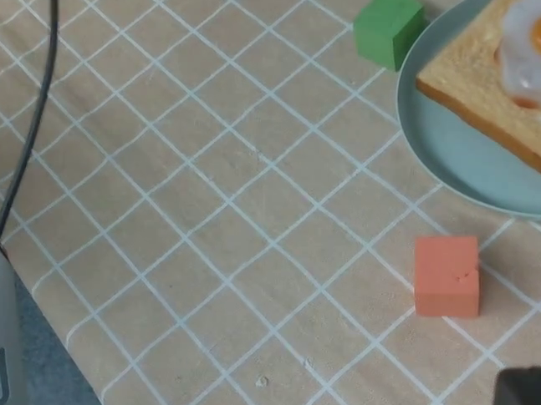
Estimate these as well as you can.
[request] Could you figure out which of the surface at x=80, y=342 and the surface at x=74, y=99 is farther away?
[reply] the surface at x=74, y=99
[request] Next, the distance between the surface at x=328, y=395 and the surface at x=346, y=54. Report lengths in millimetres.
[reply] 255 millimeters
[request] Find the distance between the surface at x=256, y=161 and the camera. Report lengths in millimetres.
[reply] 533 millimeters
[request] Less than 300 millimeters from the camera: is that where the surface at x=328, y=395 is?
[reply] no
